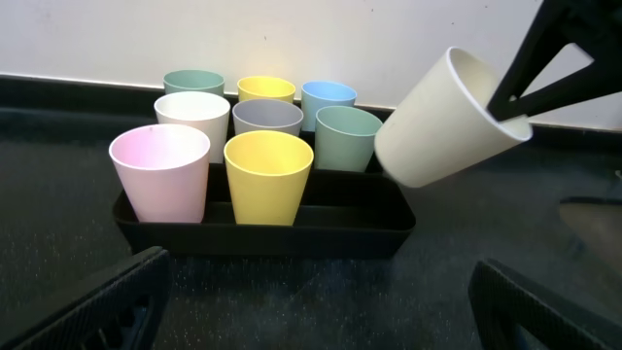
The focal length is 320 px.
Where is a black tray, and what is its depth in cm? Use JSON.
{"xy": [355, 218], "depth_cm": 35.0}
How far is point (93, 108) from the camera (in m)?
0.468
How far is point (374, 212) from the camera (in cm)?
35.9
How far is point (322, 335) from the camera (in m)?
0.235
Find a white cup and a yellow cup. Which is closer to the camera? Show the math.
White cup: at (441, 134), depth ≈ 20.3 cm
Yellow cup: at (268, 156), depth ≈ 31.1 cm
Depths: 20.3 < 31.1
Answer: white cup
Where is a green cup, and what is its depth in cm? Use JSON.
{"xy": [348, 121], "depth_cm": 39.9}
